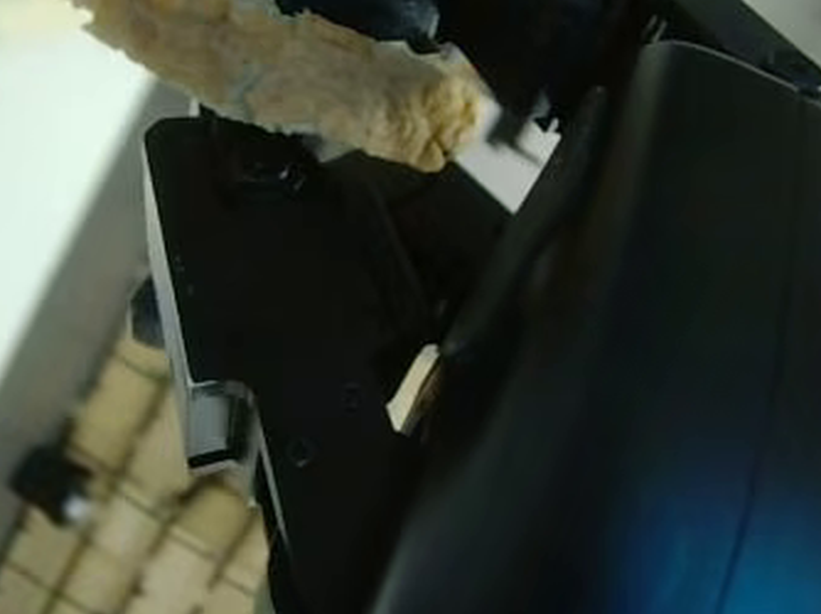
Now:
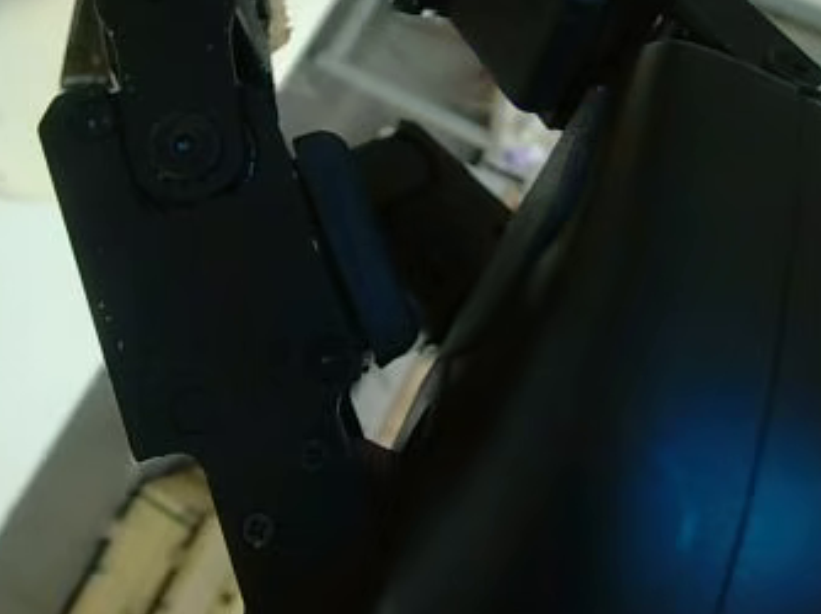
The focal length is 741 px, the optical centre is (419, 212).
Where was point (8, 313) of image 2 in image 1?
[16, 99]
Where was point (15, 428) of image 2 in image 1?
[40, 204]
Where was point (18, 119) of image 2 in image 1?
out of view
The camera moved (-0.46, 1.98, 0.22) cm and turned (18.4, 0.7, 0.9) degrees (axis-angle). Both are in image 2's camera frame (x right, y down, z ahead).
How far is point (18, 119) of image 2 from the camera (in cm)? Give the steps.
Match in image 1: out of view, so can't triangulate
Estimated depth ≈ 15.2 cm
